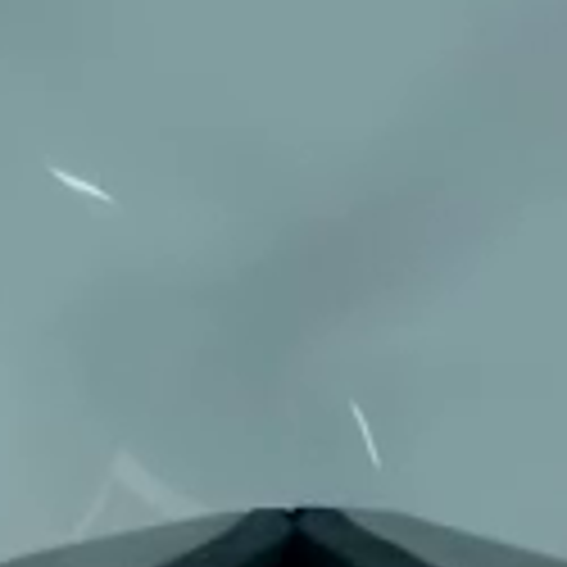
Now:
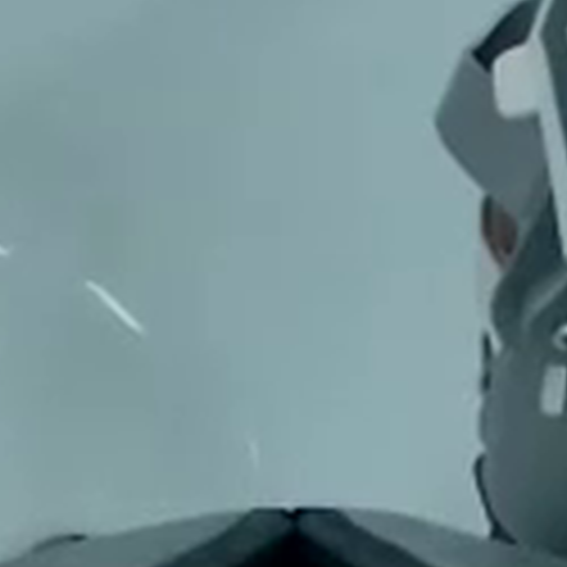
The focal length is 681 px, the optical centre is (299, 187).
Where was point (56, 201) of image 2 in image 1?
[313, 276]
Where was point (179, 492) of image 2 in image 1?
out of view
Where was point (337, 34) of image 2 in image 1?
out of view
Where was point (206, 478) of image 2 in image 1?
out of view
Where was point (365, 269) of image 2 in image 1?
out of view
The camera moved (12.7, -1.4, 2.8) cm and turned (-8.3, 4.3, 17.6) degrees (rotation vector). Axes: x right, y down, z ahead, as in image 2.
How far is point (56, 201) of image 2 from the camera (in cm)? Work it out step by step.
In image 1: (313, 276)
Lens distortion: too large to triangulate
Depth ≈ 38.9 cm
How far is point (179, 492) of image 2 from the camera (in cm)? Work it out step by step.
In image 1: out of view, so can't triangulate
Depth ≈ 35.8 cm
